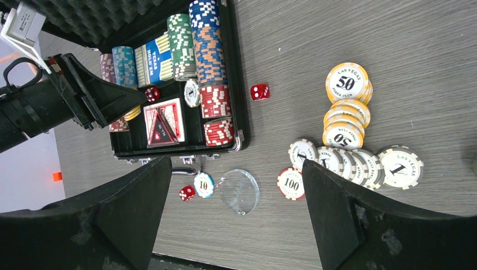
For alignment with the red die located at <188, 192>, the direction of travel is left.
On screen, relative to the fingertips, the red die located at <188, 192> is lower.
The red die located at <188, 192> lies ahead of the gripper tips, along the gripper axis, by 96 mm.
